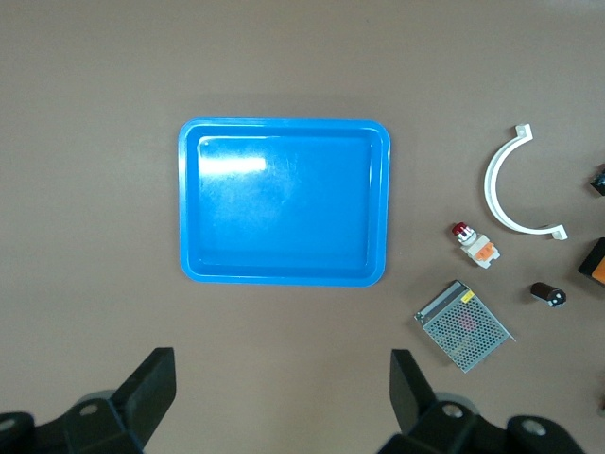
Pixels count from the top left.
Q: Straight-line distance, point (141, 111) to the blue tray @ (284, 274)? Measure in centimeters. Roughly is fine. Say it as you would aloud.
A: thirty-six centimetres
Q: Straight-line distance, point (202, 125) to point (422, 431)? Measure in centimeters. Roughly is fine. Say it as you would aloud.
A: fifty-seven centimetres
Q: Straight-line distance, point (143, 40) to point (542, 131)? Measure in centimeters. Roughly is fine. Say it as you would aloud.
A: sixty-seven centimetres
